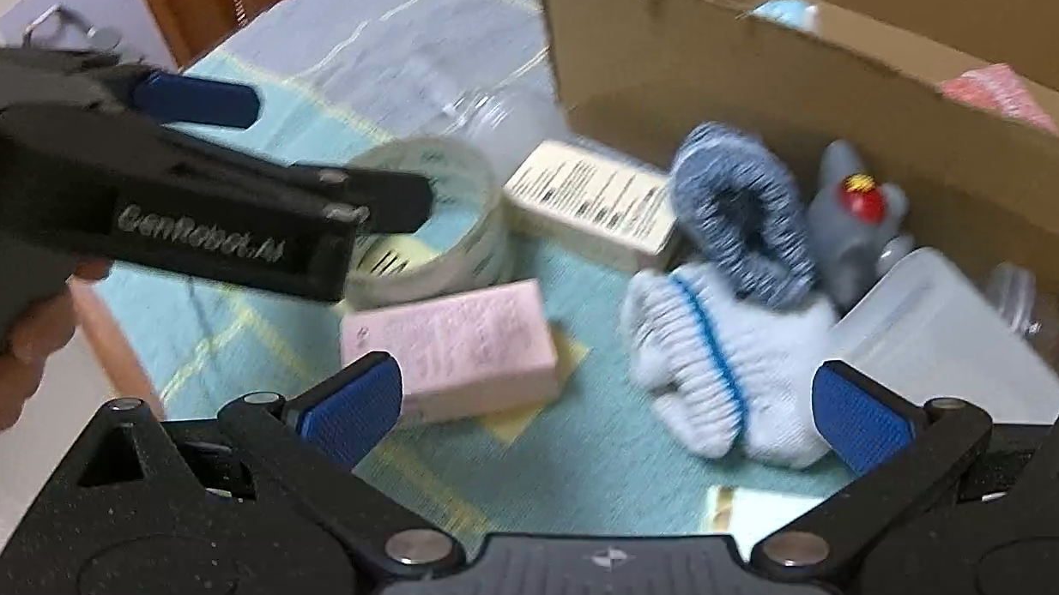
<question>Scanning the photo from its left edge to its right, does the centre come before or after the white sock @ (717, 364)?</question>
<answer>before</answer>
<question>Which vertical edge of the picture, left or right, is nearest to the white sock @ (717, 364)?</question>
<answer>right</answer>
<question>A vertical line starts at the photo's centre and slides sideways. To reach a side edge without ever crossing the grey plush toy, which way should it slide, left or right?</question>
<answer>left</answer>
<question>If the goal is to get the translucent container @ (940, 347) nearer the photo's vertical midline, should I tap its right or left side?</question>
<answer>right</answer>
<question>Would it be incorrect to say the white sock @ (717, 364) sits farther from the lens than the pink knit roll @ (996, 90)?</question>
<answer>yes</answer>
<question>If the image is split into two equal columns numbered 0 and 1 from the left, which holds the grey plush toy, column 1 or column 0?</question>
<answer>column 1</answer>
